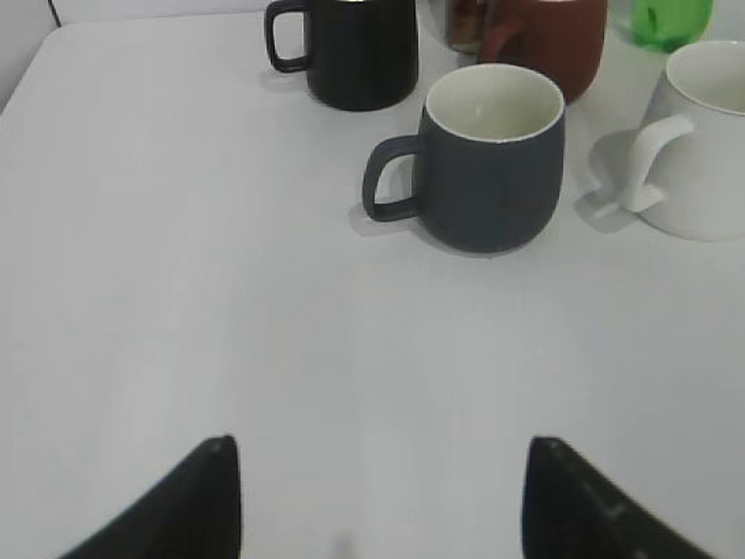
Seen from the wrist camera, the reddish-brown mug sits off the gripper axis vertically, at 8.1 centimetres up.
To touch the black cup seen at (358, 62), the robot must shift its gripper 0.9 centimetres to the left, 6.5 centimetres up and 42.6 centimetres forward.
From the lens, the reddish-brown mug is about 46.5 centimetres away.
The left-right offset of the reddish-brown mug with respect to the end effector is 12.5 centimetres to the right.
